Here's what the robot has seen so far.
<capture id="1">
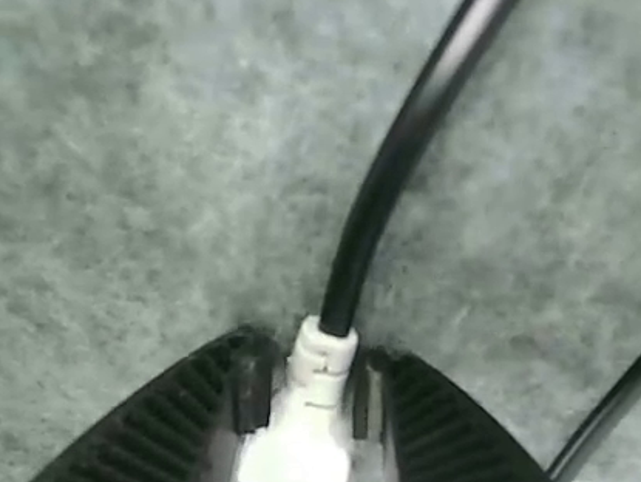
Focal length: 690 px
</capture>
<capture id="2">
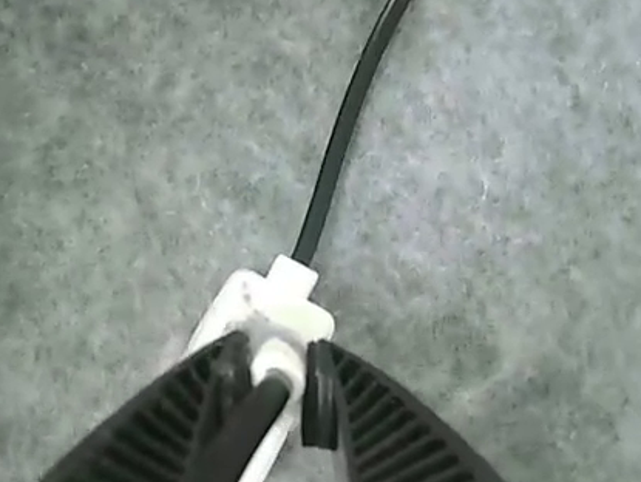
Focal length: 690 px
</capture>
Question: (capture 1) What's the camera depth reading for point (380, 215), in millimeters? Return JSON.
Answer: {"answer_mm": 97}

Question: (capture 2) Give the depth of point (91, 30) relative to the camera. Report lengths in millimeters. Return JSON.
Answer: {"answer_mm": 175}

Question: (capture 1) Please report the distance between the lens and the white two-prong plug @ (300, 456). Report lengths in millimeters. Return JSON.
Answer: {"answer_mm": 122}

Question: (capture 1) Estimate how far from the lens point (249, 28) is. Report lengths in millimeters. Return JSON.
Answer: {"answer_mm": 89}

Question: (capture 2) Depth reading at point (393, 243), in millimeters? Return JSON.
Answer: {"answer_mm": 192}

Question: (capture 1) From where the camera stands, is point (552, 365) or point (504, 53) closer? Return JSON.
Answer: {"answer": "point (504, 53)"}

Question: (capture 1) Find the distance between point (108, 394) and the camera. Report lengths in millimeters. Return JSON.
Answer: {"answer_mm": 128}

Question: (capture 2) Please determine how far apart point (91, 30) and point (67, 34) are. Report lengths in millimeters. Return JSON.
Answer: {"answer_mm": 6}

